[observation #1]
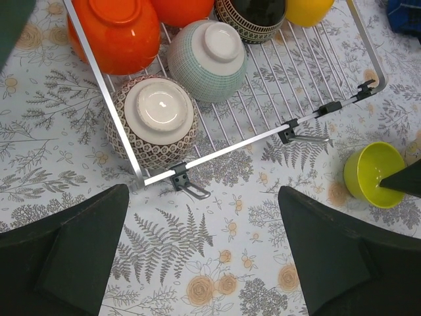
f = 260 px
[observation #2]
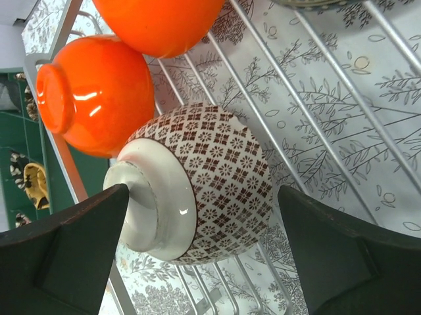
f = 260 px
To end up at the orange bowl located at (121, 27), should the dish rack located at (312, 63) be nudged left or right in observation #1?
Left.

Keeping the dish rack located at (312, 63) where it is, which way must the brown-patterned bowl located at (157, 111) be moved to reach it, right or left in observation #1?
Right.

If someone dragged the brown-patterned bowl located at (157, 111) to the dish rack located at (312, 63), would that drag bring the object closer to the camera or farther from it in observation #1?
Farther.

